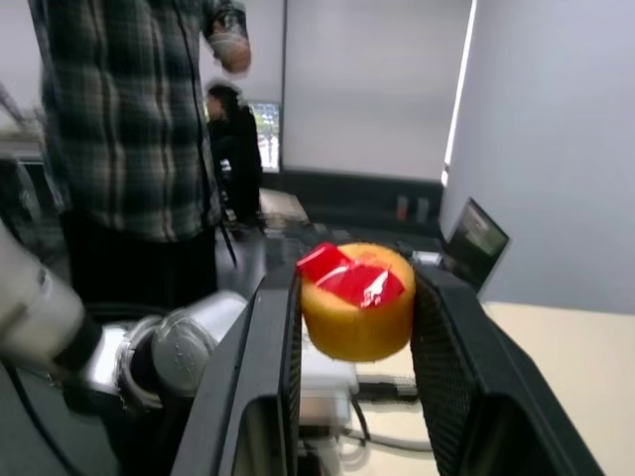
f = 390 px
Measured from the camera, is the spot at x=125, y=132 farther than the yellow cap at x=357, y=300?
Yes
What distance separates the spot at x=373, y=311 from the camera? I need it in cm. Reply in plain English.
Measured from the camera, the spot at x=373, y=311 is 8.5 cm away.
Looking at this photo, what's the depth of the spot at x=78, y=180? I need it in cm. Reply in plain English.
The distance from the camera to the spot at x=78, y=180 is 64.1 cm.
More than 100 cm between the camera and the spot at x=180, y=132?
No
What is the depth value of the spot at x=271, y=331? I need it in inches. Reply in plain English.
The camera is separated from the spot at x=271, y=331 by 2.7 in.
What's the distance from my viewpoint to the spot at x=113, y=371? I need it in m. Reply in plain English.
The z-distance from the camera to the spot at x=113, y=371 is 0.281 m.
